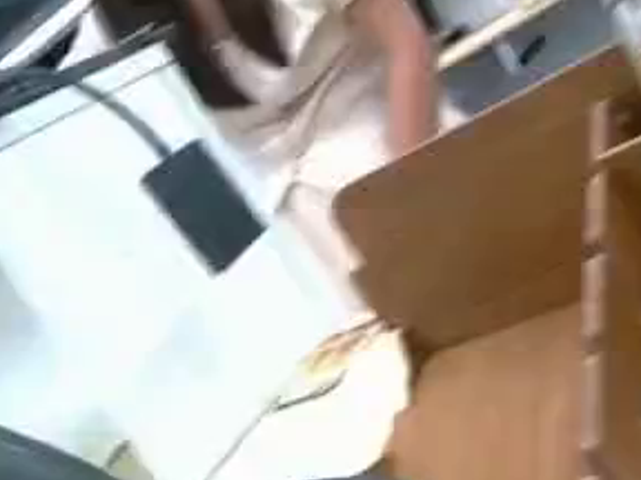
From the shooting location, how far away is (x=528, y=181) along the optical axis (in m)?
0.262

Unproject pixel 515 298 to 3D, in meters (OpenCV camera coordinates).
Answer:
(0.058, 0.017, 0.282)

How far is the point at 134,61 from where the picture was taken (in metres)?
0.643

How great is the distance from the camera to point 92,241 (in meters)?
0.593

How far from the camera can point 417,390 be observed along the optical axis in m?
0.299

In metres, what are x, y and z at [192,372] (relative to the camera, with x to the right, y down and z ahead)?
(-0.077, 0.081, 0.612)

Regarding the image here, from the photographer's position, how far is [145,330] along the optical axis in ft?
1.968

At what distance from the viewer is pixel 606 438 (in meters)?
0.179

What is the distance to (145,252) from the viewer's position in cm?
61.8

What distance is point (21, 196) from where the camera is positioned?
0.569 m

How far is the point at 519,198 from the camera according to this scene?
26.6 centimetres

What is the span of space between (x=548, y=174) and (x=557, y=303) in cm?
4.1

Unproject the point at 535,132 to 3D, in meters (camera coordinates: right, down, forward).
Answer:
(0.058, -0.029, 0.254)
